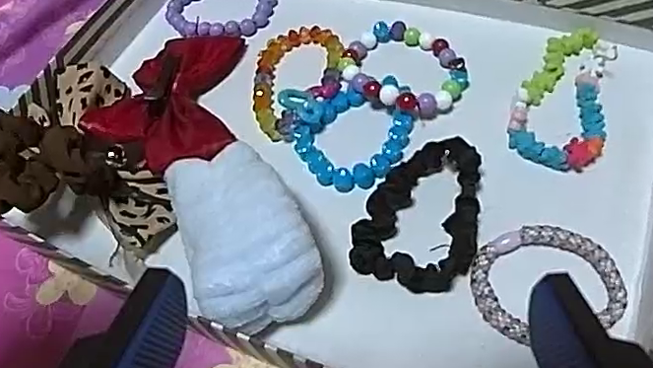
Estimate the black scrunchie at (392, 193)'s real width, not how big it looks in the image. Answer: 4.7 centimetres.
Camera-to-black scrunchie at (392, 193) range? Answer: 25.9 centimetres.
the depth at the red bow? Answer: 28.8 centimetres.
